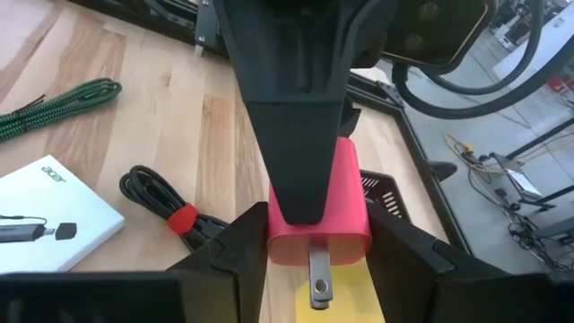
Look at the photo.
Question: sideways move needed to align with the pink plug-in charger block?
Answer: Right 5 millimetres.

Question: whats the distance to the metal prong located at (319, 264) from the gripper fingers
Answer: Around 24 millimetres.

